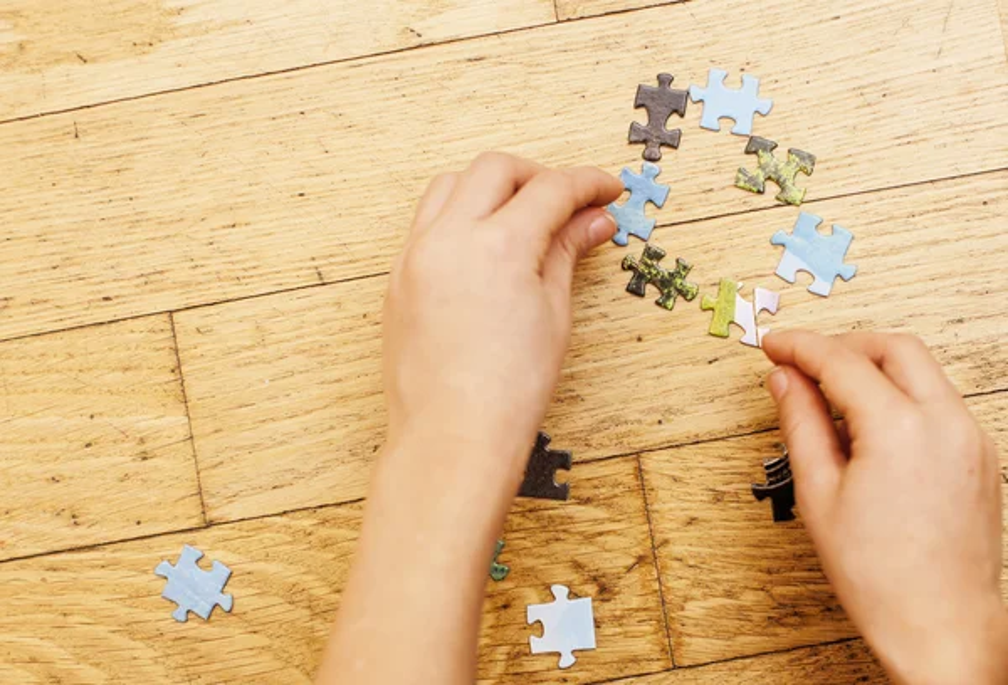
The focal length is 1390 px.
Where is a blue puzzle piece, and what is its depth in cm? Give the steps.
Position in the image: (815, 254)
Edges: (778, 230), (852, 277)
Size in pixels = √((852 - 778)² + (277 - 230)²) = 88 px
Physical size ≈ 2.5 cm
Distance from the camera = focal length · physical size / size in pixels = 1390 · 2.5 / 88 = 39.5 cm
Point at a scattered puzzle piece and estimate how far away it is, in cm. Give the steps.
Position in the image: (657, 116)
Edges: (649, 160), (666, 74)
Size in pixels = √((666 - 649)² + (160 - 74)²) = 88 px
Physical size ≈ 2.5 cm
Distance from the camera = focal length · physical size / size in pixels = 1390 · 2.5 / 88 = 39.5 cm
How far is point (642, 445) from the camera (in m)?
0.398
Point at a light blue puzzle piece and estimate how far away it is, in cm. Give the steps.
Position in the image: (637, 203)
Edges: (624, 244), (651, 163)
Size in pixels = √((651 - 624)² + (244 - 163)²) = 85 px
Physical size ≈ 2.5 cm
Distance from the camera = focal length · physical size / size in pixels = 1390 · 2.5 / 85 = 40.9 cm
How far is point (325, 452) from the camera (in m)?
0.402
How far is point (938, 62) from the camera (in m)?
0.405
